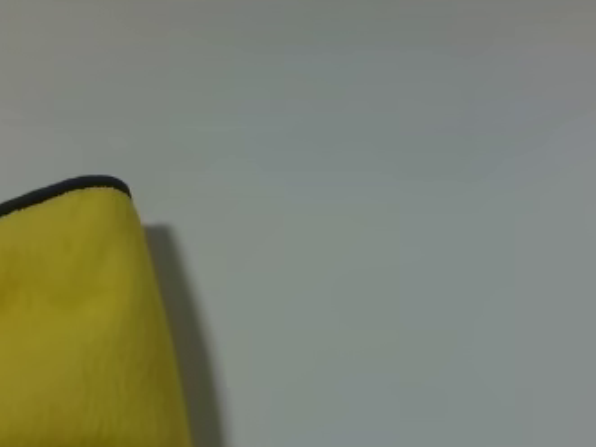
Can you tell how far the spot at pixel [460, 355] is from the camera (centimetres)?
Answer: roughly 47.8 centimetres
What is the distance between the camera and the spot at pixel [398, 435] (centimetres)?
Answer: roughly 44.9 centimetres
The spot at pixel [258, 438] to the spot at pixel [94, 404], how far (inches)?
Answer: roughly 3.0 inches
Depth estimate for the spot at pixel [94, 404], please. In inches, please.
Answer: roughly 16.1 inches
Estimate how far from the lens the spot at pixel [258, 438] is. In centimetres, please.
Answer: roughly 44.8 centimetres
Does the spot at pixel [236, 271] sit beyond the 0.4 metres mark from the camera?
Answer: yes
